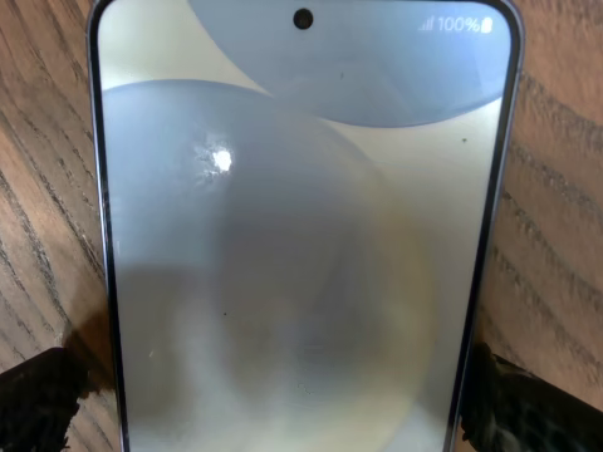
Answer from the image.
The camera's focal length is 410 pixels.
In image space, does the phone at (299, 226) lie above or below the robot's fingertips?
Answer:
The phone at (299, 226) appears above the robot's fingertips in the frame.
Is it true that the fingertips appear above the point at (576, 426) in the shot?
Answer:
Yes.
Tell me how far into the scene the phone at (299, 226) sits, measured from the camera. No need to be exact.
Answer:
The camera is 3 inches from the phone at (299, 226).
